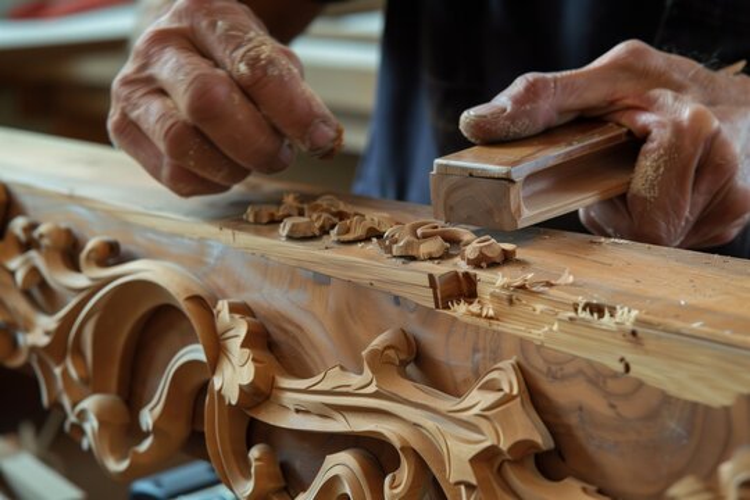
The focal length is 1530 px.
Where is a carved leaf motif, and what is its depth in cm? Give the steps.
Location: (240, 356)
Edge pixels: (234, 303), (249, 404)
Size in the image = sqrt((249 - 234)**2 + (404 - 303)**2) = 102 px
Physical size ~ 4.9 cm
Distance = focal length * physical size / size in the image = 1530 * 4.9 / 102 = 73.5 cm
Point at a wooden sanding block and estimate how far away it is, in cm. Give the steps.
Location: (534, 175)
Edge pixels: (434, 200), (636, 150)
Size in the image = sqrt((636 - 434)**2 + (200 - 150)**2) = 208 px
Physical size ~ 9.8 cm
Distance = focal length * physical size / size in the image = 1530 * 9.8 / 208 = 72.1 cm
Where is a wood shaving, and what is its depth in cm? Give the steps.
Location: (532, 284)
Edge pixels: (495, 284), (572, 279)
Size in the image = sqrt((572 - 495)**2 + (284 - 279)**2) = 77 px
Physical size ~ 3.3 cm
Distance = focal length * physical size / size in the image = 1530 * 3.3 / 77 = 65.6 cm
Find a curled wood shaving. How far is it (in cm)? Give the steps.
Location: (424, 239)
Edge pixels: (382, 242), (475, 235)
Size in the image = sqrt((475 - 382)**2 + (242 - 235)**2) = 93 px
Physical size ~ 4.3 cm
Distance = focal length * physical size / size in the image = 1530 * 4.3 / 93 = 70.7 cm
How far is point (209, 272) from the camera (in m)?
0.779
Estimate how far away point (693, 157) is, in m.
0.741
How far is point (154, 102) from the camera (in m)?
0.825
